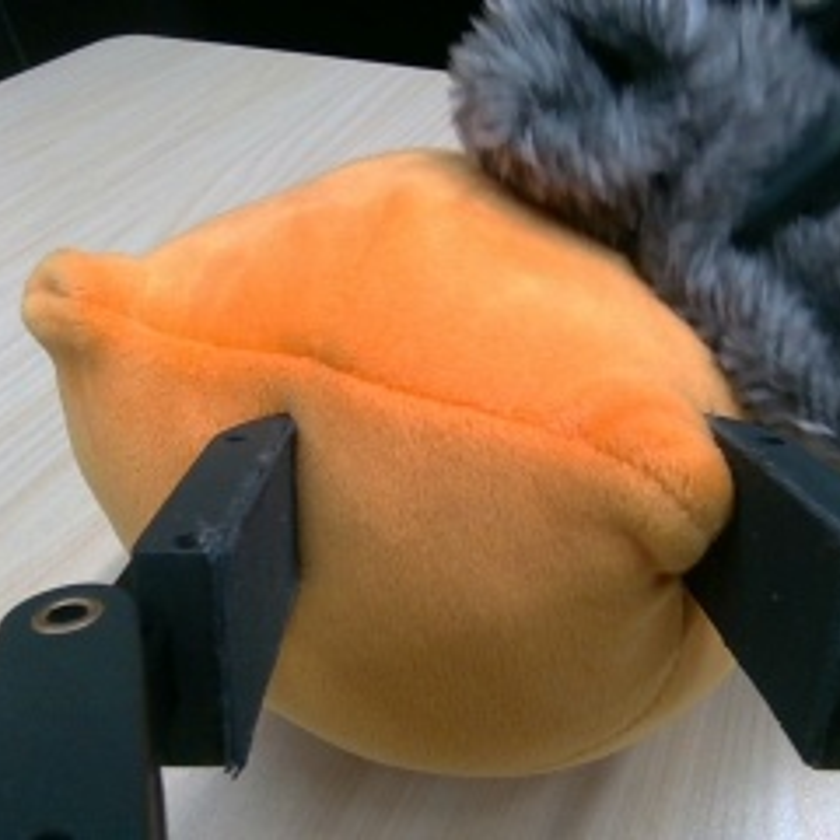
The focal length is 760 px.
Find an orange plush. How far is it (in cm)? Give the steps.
Location: (383, 306)
Edges: (325, 177), (502, 770)
Span in pixels = √((502 - 325)² + (770 - 177)²) = 619 px
Real span ≈ 8.4 cm
Distance = focal length × real span / span in pixels = 760 × 8.4 / 619 = 10.3 cm
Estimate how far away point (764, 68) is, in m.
0.109
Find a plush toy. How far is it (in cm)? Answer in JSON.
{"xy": [428, 313], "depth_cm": 10.9}
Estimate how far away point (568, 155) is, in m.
0.111
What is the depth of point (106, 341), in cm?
10.1
